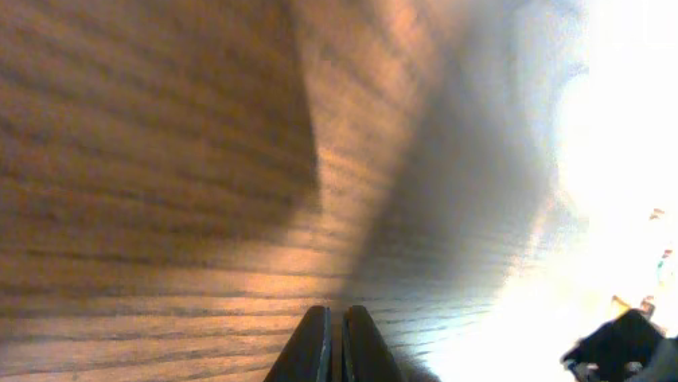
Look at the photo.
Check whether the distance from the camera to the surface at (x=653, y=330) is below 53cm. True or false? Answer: true
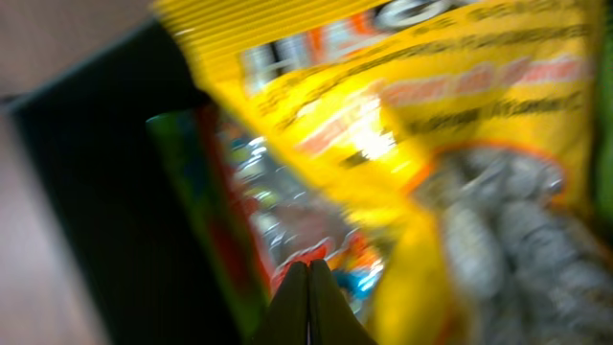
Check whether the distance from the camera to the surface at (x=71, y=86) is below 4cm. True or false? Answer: false
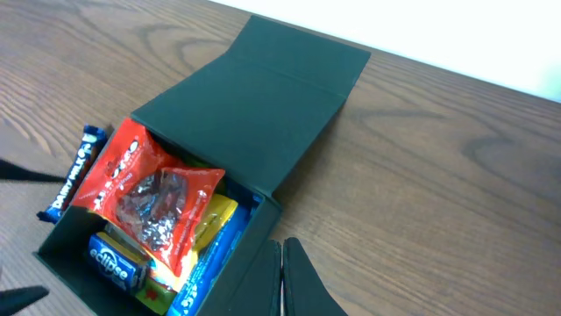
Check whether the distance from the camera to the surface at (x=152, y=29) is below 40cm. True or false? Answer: false
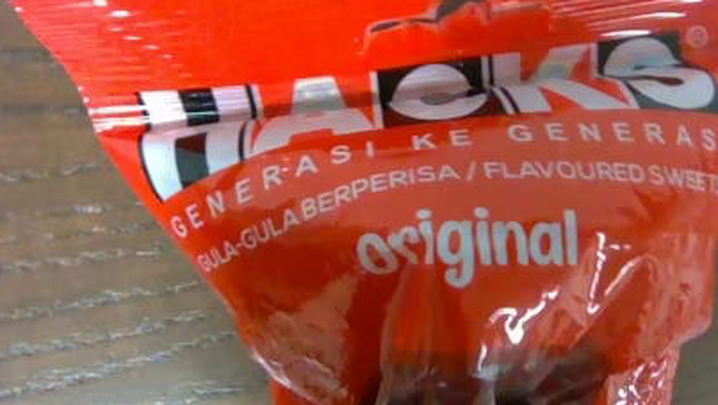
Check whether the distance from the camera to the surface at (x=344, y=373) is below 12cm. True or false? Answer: true
